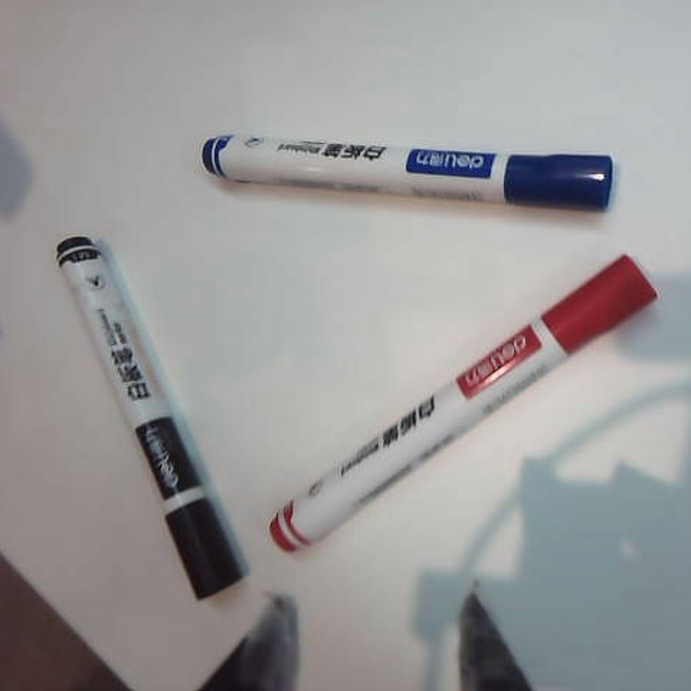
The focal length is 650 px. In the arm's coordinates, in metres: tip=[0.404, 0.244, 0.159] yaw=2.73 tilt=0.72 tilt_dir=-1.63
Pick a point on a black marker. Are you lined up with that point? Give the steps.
Black marker: pixel (202, 543)
Going straight down, the gripper lands at: (525, 506)
Gap right in the picture ≈ -0.109 m
Gap up in the picture ≈ -0.017 m
Picture right, in the arm's axes = (cos(yaw), sin(yaw)) = (cos(2.73), sin(2.73)) = (-0.916, 0.400)
Picture up, in the arm's axes = (-sin(yaw), cos(yaw)) = (-0.400, -0.916)
Move = gap right × picture right + gap up × picture up = -0.109 × (-0.916, 0.400) + (-0.017) × (-0.400, -0.916) = (0.107, -0.028) m
Target = tip + move = (0.404, 0.244) + (0.107, -0.028) = (0.511, 0.216) m
Length of the move = √(0.107² + (-0.028)²) = 0.111 m
Lined up (within 0.02 m)? 0.111 ≥ 0.02, so no
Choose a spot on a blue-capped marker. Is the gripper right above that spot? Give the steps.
Blue-capped marker: pixel (570, 180)
Going straight down, the gripper lands at: (525, 506)
Gap right in the picture ≈ 0.016 m
Gap up in the picture ≈ 0.098 m
Picture right, in the arm's axes = (cos(yaw), sin(yaw)) = (cos(2.73), sin(2.73)) = (-0.916, 0.400)
Picture up, in the arm's axes = (-sin(yaw), cos(yaw)) = (-0.400, -0.916)
Move = gap right × picture right + gap up × picture up = 0.016 × (-0.916, 0.400) + 0.098 × (-0.400, -0.916) = (-0.054, -0.083) m
Target = tip + move = (0.404, 0.244) + (-0.054, -0.083) = (0.350, 0.161) m
Length of the move = √((-0.054)² + (-0.083)²) = 0.099 m
Lined up (within 0.02 m)? 0.099 ≥ 0.02, so no
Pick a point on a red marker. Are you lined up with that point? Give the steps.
Red marker: pixel (618, 291)
Going straight down, the gripper lands at: (525, 506)
Gap right in the picture ≈ 0.030 m
Gap up in the picture ≈ 0.064 m
Picture right, in the arm's axes = (cos(yaw), sin(yaw)) = (cos(2.73), sin(2.73)) = (-0.916, 0.400)
Picture up, in the arm's axes = (-sin(yaw), cos(yaw)) = (-0.400, -0.916)
Move = gap right × picture right + gap up × picture up = 0.030 × (-0.916, 0.400) + 0.064 × (-0.400, -0.916) = (-0.053, -0.047) m
Target = tip + move = (0.404, 0.244) + (-0.053, -0.047) = (0.351, 0.197) m
Length of the move = √((-0.053)² + (-0.047)²) = 0.071 m
Lined up (within 0.02 m)? 0.071 ≥ 0.02, so no
